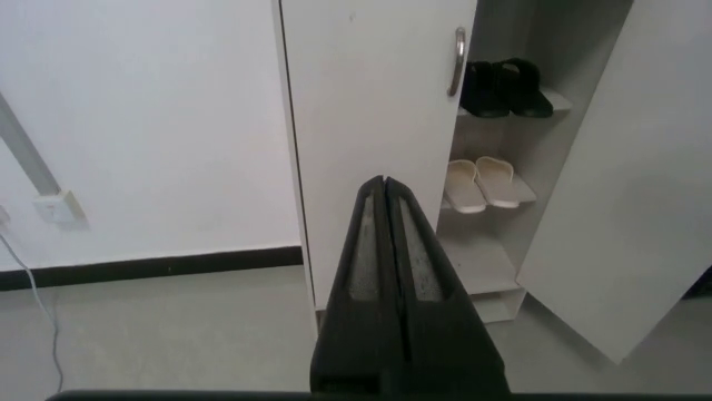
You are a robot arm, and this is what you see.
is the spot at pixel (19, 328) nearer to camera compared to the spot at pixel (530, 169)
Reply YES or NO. NO
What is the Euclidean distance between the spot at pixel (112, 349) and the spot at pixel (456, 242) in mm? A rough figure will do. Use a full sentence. From the spot at pixel (112, 349) to the spot at pixel (456, 242) it is 884 mm.
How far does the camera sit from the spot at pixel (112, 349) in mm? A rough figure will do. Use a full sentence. The distance between the lens and the spot at pixel (112, 349) is 875 mm.
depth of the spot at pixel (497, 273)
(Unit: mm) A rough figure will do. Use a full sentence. From the viewpoint of this photo, the spot at pixel (497, 273) is 869 mm away.
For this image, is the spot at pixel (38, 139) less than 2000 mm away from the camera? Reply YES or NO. YES
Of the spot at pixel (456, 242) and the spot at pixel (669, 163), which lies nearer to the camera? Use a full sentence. Depth-wise, of the spot at pixel (456, 242) and the spot at pixel (669, 163), the nearer is the spot at pixel (669, 163).
